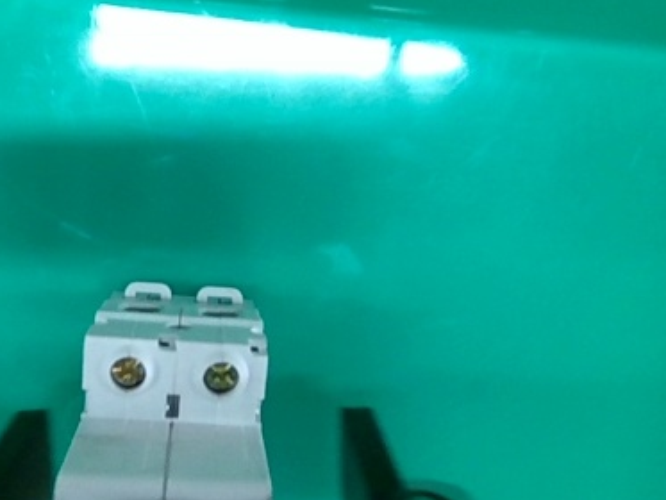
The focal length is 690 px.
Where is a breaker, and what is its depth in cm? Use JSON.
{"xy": [161, 495], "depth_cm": 11.5}
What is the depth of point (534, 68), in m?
0.172
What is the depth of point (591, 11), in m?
0.158
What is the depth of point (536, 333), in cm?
18.0
